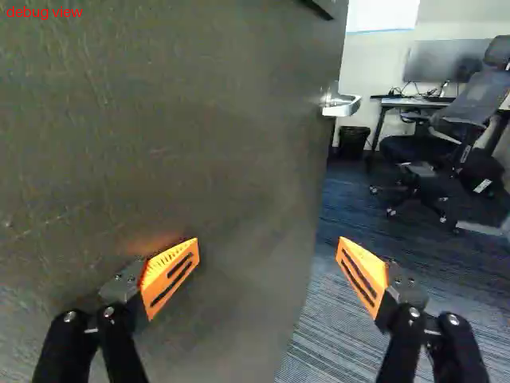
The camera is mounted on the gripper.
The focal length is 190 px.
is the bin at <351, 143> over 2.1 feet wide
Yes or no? No
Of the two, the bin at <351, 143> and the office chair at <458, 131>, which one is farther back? The bin
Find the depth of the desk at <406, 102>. About 6 feet
